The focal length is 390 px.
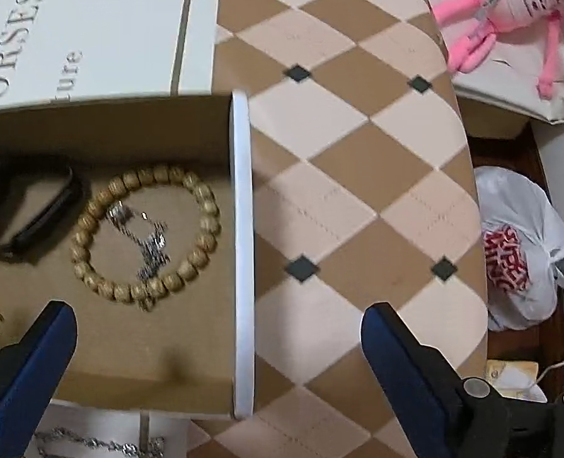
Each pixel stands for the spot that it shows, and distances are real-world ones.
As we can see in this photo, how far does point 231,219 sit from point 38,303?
11.6cm

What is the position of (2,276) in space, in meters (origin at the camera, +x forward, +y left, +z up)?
(0.177, 0.155, -0.030)

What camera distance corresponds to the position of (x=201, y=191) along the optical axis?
195 mm

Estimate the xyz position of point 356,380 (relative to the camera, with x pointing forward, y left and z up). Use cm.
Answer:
(19.0, -4.1, -7.9)

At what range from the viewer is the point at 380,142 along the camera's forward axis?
0.735 feet

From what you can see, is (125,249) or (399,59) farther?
(399,59)

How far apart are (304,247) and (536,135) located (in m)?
0.735

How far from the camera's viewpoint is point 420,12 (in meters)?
0.258

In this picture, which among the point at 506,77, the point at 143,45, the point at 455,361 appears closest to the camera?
the point at 455,361

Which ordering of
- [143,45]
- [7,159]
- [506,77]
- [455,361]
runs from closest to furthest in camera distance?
[7,159]
[455,361]
[143,45]
[506,77]

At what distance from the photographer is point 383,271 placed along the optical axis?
205 mm

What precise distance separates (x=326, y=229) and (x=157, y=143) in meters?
0.098

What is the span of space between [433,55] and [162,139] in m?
0.203

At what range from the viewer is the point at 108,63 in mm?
218

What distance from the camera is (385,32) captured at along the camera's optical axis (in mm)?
247

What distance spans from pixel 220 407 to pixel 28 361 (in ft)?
0.239

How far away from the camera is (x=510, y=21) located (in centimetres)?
54.6

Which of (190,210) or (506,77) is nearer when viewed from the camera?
(190,210)

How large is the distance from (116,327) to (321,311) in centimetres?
10.5

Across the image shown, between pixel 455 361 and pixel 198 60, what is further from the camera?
pixel 198 60

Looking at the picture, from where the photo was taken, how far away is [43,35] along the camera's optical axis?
219 millimetres

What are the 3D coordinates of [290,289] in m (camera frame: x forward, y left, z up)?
(0.198, -0.005, -0.031)

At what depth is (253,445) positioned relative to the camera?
17.6cm
